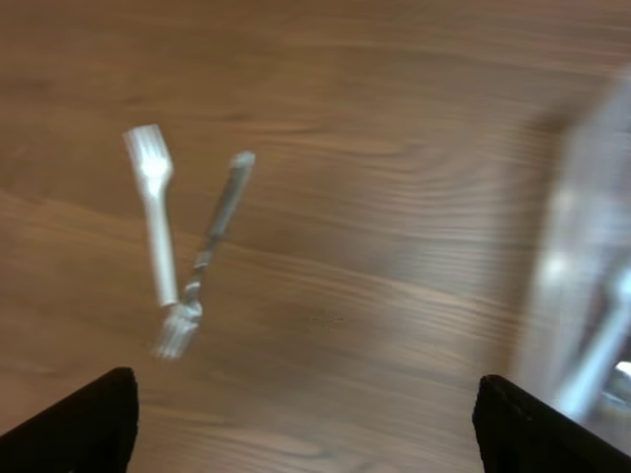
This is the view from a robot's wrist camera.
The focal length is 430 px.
the thin metal utensil at (x=186, y=313) distance to camera	40.6 cm
the thin metal utensil at (x=186, y=313) left-right relation to gripper	Left
